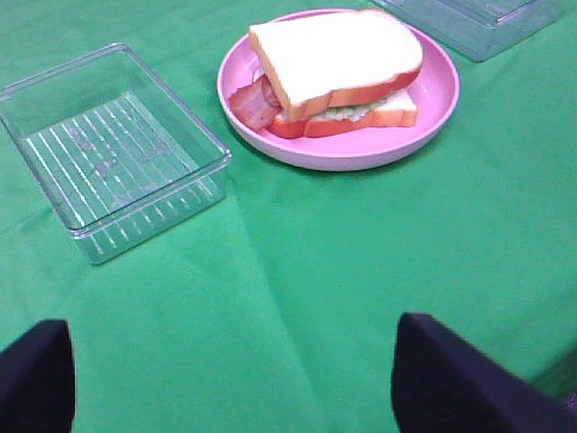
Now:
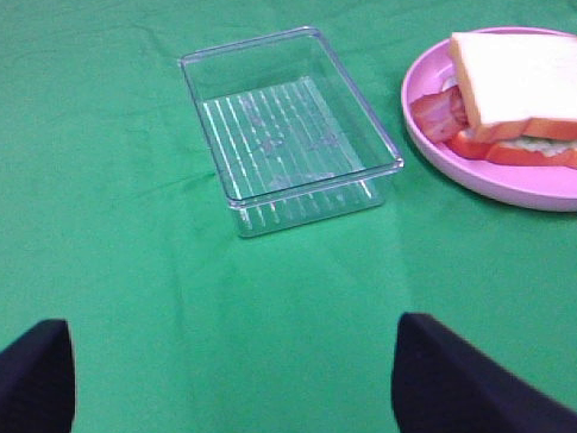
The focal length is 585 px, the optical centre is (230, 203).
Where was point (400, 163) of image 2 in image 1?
[229, 155]
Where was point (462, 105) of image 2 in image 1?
[272, 91]
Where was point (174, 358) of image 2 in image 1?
hidden
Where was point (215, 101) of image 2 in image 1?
[39, 134]
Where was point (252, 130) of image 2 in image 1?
[83, 155]
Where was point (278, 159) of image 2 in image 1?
[116, 178]
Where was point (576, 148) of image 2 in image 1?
[375, 108]
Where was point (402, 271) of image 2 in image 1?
[254, 256]
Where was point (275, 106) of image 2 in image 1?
[102, 127]
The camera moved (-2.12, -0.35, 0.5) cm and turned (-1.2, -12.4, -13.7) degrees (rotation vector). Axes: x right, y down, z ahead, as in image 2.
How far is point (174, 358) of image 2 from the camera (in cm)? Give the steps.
In image 1: hidden, so can't triangulate
Estimated depth ≈ 39.1 cm
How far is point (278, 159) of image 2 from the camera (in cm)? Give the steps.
In image 1: (116, 178)
Lens distortion: small
Corrected for the turn = (116, 178) rotated by (1.2, 12.4, 13.7) degrees = (253, 155)
Parallax in x = 253 − 278 = -25 px
Pixels from centre = 253 − 230 = 23 px
Depth = (focal length × move right − pixels from centre × move ahead) ÷ parallax = (585 × (-2.12) − 23 × 0.5) ÷ (-25) = (-1240.2 − 11.5) ÷ (-25) = -1251.7 ÷ (-25) = 50.1 cm
